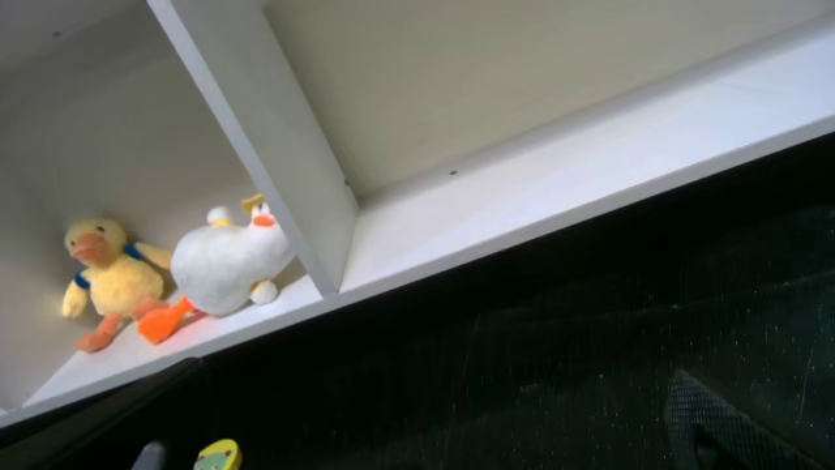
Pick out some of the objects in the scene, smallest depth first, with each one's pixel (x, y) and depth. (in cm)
1. white plush duck: [219, 266], 33.9 cm
2. yellow plush duck: [118, 278], 43.0 cm

